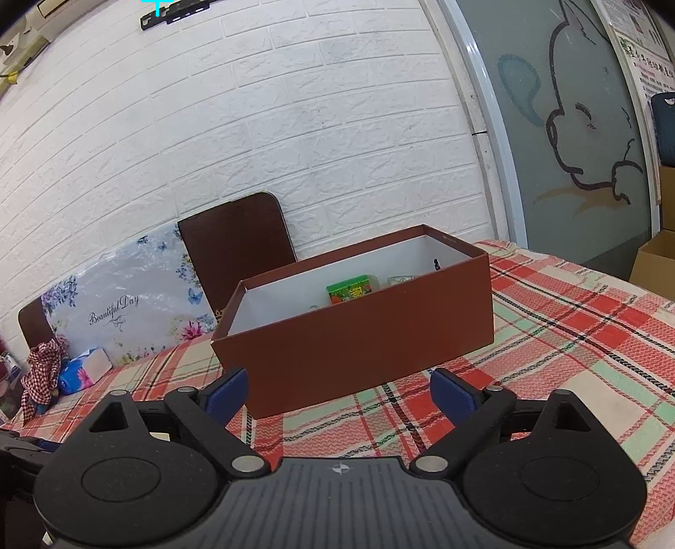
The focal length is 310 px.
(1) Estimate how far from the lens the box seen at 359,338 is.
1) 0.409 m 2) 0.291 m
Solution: 2
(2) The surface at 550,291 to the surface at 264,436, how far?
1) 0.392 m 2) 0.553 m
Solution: 1
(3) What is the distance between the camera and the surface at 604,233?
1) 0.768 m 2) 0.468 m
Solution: 1
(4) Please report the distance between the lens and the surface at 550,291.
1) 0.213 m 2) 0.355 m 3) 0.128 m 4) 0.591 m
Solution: 2
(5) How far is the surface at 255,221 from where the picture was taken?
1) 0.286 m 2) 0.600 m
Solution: 2
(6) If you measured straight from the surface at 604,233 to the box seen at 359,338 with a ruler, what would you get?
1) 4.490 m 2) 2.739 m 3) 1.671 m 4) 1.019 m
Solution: 4
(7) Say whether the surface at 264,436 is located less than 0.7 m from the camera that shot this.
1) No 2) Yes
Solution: 2
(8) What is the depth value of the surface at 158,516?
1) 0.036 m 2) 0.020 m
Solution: 1
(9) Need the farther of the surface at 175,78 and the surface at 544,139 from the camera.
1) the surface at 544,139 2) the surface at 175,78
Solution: 1
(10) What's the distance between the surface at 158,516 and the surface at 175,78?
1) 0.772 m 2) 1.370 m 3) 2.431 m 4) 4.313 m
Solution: 1
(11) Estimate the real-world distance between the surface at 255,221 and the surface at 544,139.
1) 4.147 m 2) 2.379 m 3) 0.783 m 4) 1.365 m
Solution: 3
